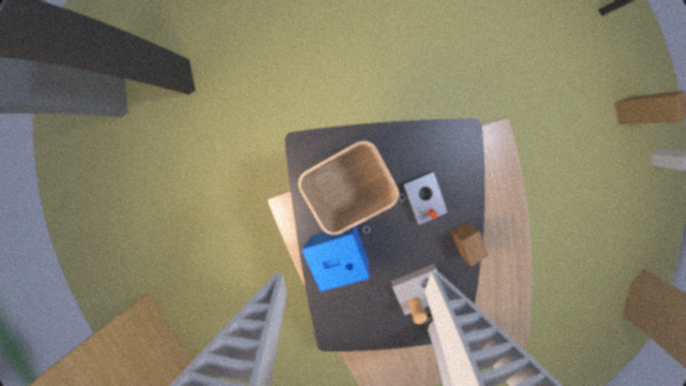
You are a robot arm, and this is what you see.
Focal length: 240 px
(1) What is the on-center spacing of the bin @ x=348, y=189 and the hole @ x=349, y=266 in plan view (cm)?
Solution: 15.3 cm
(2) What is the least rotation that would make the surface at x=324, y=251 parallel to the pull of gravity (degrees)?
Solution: 90 deg
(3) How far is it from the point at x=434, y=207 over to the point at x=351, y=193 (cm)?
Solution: 17.4 cm
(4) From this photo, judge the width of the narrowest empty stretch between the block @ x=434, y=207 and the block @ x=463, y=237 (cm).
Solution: 5.4 cm
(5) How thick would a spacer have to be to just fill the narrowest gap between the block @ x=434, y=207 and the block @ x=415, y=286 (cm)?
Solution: 11.2 cm
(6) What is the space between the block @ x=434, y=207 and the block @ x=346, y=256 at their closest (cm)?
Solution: 12.3 cm
